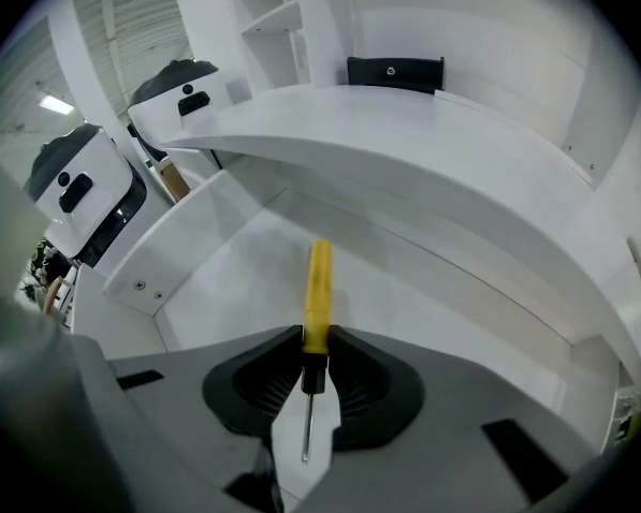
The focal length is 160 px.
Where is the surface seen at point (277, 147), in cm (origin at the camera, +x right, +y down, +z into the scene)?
(-2.6, -6.5, 8.4)

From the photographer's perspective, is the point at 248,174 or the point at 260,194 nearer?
the point at 248,174

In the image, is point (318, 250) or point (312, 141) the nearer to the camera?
point (312, 141)

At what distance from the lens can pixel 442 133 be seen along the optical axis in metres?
0.067

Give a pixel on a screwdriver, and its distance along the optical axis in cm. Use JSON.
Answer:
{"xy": [318, 292], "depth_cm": 12.5}

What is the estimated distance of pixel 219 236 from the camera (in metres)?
0.200

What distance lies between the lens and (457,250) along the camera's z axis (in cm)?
13.8

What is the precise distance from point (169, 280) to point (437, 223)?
31.7 cm

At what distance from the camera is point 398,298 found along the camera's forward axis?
0.145 m

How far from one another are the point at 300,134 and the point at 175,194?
71.8cm

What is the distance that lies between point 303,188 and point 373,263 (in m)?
0.149

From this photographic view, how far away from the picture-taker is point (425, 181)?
0.051 m

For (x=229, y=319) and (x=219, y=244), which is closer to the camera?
(x=229, y=319)

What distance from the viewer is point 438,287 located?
14.4 cm

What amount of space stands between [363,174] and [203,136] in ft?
0.590

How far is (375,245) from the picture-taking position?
0.178 meters

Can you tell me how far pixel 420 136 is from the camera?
2.50 inches

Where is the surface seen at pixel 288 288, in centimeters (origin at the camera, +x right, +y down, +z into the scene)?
(-3.3, 3.3, 16.3)
